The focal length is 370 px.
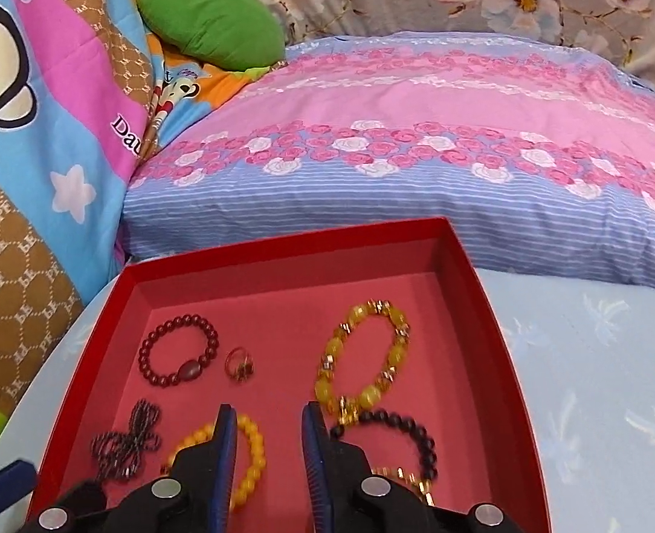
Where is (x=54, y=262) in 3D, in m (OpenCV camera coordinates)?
(-0.246, -0.012, 0.277)

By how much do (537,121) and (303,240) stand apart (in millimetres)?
369

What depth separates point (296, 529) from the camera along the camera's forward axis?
0.150 meters

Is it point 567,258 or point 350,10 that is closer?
point 567,258

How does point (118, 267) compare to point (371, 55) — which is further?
point (371, 55)

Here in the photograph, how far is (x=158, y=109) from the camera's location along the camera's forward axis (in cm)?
48.8

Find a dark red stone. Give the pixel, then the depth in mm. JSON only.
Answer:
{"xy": [239, 367], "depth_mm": 229}

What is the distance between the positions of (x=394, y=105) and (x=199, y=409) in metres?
0.425

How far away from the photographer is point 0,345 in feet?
0.716

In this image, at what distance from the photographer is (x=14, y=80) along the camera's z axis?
23.3cm

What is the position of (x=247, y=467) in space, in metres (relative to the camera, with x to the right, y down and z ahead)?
(-0.041, 0.108, 0.178)

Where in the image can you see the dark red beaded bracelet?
(179, 350)

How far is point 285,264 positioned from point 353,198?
3.60 inches

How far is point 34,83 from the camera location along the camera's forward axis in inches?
10.38

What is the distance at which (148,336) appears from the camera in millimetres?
256

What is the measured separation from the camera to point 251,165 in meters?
0.371

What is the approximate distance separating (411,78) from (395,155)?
11.79 inches

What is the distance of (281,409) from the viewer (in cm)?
20.5

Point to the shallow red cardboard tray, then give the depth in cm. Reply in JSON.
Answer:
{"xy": [516, 401], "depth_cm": 14.2}

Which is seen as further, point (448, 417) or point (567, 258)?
point (567, 258)
